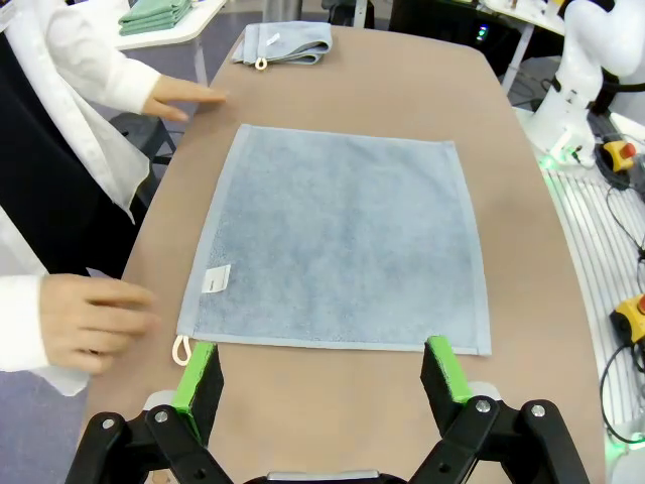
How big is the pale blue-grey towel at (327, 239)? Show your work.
Actual span ≈ 35.1 cm
Edges: (203, 231), (479, 249)
Apparent span = √((479 - 203)² + (249 - 231)²) = 277 px
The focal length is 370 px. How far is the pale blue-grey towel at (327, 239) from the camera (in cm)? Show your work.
Depth = focal length · actual span / apparent span = 370 · 35.1 / 277 = 46.9 cm
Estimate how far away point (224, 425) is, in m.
0.32
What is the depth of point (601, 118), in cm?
84.5
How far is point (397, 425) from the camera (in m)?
0.32
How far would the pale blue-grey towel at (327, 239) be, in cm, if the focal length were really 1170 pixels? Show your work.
Depth = focal length · actual span / apparent span = 1170 · 35.1 / 277 = 148.3 cm
